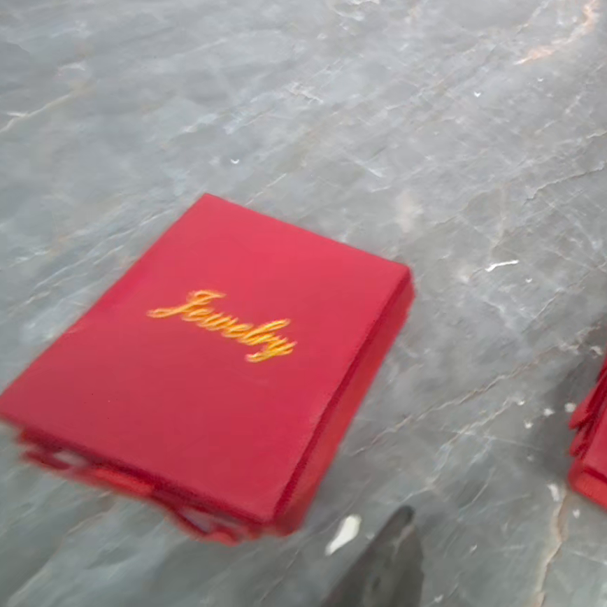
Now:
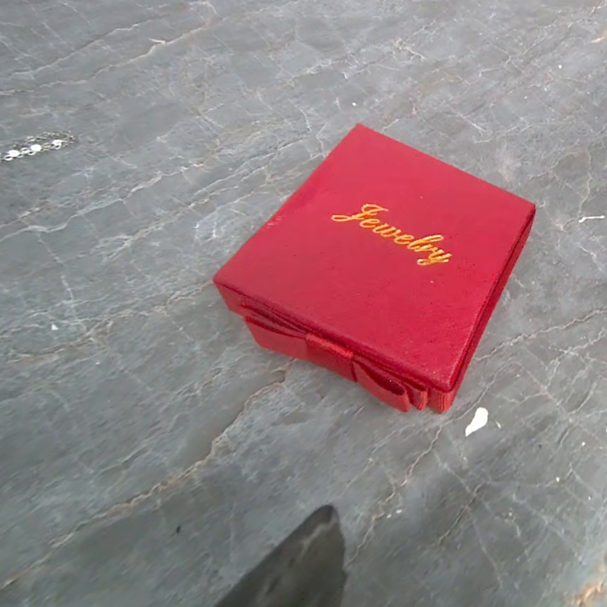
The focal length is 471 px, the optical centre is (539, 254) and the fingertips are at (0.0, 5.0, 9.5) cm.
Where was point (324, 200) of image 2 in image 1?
[144, 293]
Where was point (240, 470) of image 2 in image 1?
out of view
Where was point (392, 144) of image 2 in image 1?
[242, 214]
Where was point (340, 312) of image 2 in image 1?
[140, 435]
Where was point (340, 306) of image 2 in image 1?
[141, 428]
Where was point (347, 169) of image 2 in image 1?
[179, 252]
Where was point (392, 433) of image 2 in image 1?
[236, 563]
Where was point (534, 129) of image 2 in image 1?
[442, 168]
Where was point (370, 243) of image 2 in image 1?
[193, 340]
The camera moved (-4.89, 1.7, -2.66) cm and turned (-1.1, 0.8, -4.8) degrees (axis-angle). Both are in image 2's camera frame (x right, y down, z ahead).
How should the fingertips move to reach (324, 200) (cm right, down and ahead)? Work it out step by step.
Same point in image 1: (144, 293)
Lens distortion: small
With the camera's turn undone = (144, 293) rotated by (1.1, -0.8, 4.8) degrees = (131, 251)
Parallax in x = 131 - 324 = -193 px
Pixels from centre = 131 - 539 = -408 px
Depth = (focal length × move right - pixels from centre × move ahead) / parallax = (471 × (-4.89) - (-408) × (-2.66)) / (-193) = (-2303.19 - 1085.28) / (-193) = -3388.47 / (-193) = 17.6 cm
Right of the camera = (x - centre x) × depth / focal length = (324 - 539) × 17.6 / 471 = -8.0 cm
Down from the camera = (y - centre y) × depth / focal length = (200 - 254) × 17.6 / 471 = -2.0 cm
Offset = (right, down, depth) - fingertips = (-8.0, -2.0, 17.6) - (0.0, 5.0, 9.5) = (-8.0, -7.0, 8.1) cm
Between the fingers? no
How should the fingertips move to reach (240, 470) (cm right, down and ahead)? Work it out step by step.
Same point in image 1: out of view, so can't triangulate
Estimated depth ≈ 15.6 cm
Right of the camera ≈ -10.0 cm
Down from the camera ≈ 6.7 cm
Offset = (right, down, depth) - fingertips = (-10.0, 6.7, 15.6) - (0.0, 5.0, 9.5) = (-10.0, 1.7, 6.1) cm
Between the fingers? no
